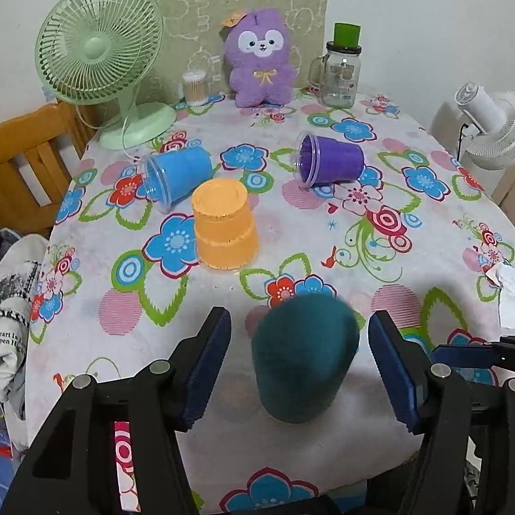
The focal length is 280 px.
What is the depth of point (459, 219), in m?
0.36
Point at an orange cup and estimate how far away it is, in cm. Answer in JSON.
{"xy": [224, 225], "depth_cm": 24.3}
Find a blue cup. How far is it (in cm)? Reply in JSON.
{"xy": [176, 177], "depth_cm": 31.1}
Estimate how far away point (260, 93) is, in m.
0.52
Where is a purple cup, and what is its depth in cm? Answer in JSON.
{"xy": [331, 158], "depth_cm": 33.9}
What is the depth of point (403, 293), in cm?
28.4
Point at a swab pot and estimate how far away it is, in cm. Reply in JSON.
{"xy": [195, 88], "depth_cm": 51.4}
